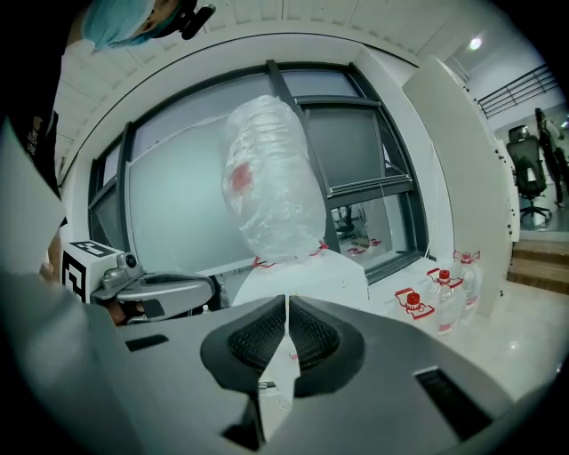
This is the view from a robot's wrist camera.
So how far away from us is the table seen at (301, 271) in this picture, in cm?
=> 31.9
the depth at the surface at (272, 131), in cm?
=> 27.8
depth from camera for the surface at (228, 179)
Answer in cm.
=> 32.2
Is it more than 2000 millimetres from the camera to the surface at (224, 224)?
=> nope
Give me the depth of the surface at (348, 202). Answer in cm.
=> 88.3
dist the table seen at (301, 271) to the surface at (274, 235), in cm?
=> 12.1
